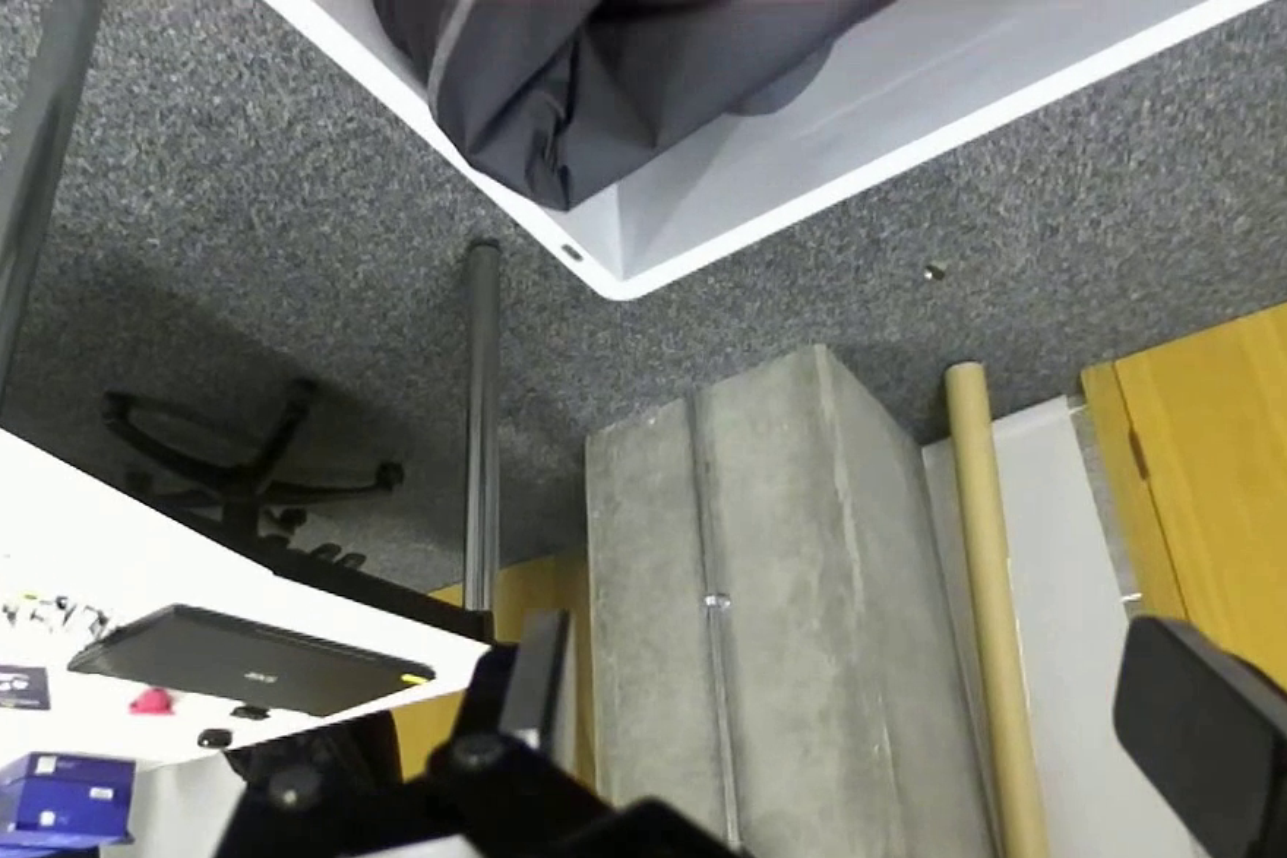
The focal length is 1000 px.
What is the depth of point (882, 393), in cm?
215.4
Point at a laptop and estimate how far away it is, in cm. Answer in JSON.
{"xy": [253, 661], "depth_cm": 121.8}
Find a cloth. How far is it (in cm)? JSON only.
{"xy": [633, 88], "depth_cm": 46.3}
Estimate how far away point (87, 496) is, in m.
0.898
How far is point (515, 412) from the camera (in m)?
2.143
